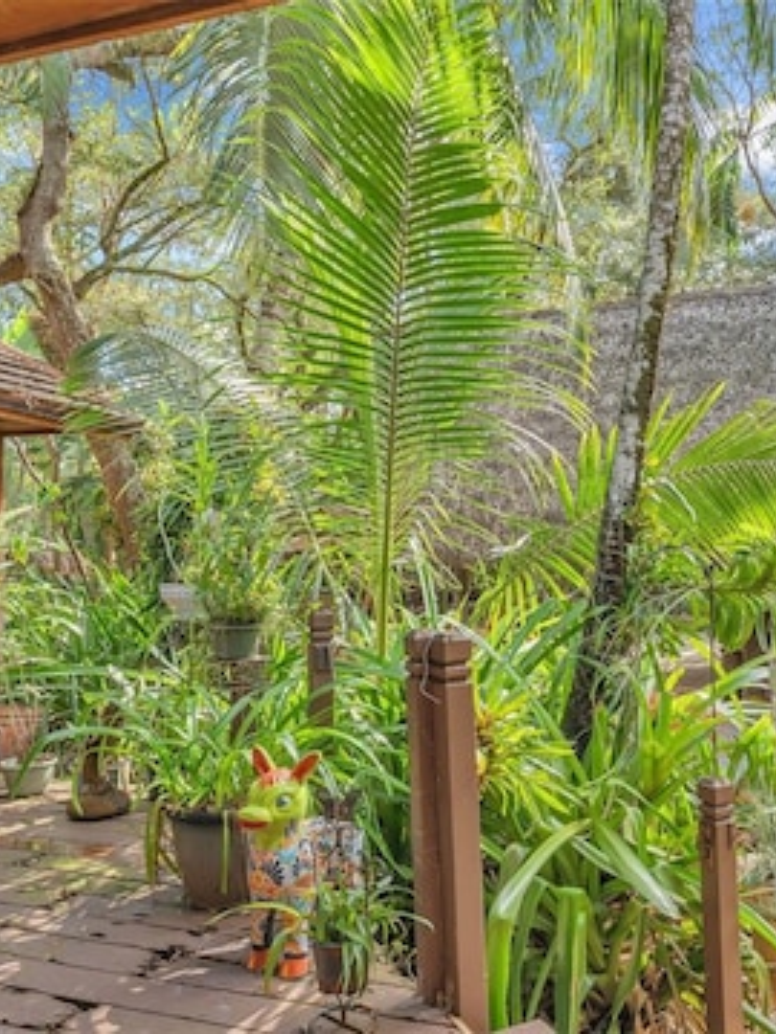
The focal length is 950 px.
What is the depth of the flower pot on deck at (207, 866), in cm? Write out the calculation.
Opposite edges: (205, 809), (205, 911)
Real span ≈ 26.0 cm
Apparent span = 911 - 809 = 102 px
Depth = focal length · real span / apparent span = 950 · 26.0 / 102 = 242.2 cm
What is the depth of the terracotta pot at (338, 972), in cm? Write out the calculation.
Opposite edges: (314, 964), (370, 964)
Real span ≈ 11.7 cm
Apparent span = 370 - 314 = 56 px
Depth = focal length · real span / apparent span = 950 · 11.7 / 56 = 198.5 cm
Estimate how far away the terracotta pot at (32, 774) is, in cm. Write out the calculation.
Opposite edges: (0, 773), (55, 773)
Real span ≈ 21.6 cm
Apparent span = 55 - 0 = 55 px
Depth = focal length · real span / apparent span = 950 · 21.6 / 55 = 373.1 cm
